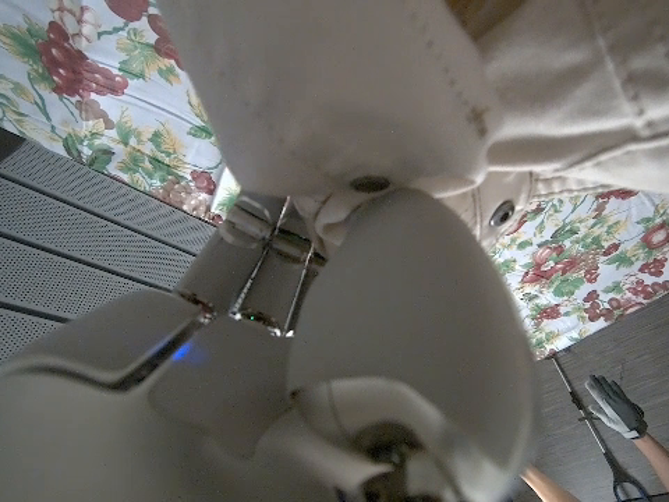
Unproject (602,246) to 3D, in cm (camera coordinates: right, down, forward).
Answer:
(62.6, -1.0, 68.7)

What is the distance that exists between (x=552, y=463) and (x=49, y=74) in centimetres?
230.4

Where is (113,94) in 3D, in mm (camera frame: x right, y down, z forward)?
(-298, -196, 441)

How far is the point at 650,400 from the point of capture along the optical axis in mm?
1370

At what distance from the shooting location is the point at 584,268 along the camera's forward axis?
73.7cm

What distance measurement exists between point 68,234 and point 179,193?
81.7cm

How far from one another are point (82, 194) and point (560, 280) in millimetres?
1553

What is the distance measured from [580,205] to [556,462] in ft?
5.39

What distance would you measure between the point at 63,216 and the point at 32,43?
901 mm

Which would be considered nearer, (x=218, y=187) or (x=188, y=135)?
(x=188, y=135)

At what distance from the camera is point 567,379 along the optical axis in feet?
5.28

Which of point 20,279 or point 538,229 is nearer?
point 538,229

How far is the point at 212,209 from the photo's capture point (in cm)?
56.5

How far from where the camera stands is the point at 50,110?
44.9 centimetres

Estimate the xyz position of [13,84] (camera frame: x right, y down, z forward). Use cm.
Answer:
(-41.3, -19.8, 42.7)

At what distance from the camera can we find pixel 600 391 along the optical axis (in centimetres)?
120.3

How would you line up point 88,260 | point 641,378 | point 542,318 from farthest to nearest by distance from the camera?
point 641,378
point 88,260
point 542,318

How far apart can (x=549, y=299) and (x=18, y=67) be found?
1123 mm

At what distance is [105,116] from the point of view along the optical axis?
1.513 feet

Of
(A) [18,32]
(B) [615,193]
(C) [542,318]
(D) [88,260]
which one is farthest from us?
(D) [88,260]

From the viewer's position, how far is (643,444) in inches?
43.29

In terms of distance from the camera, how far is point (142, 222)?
124.4 cm
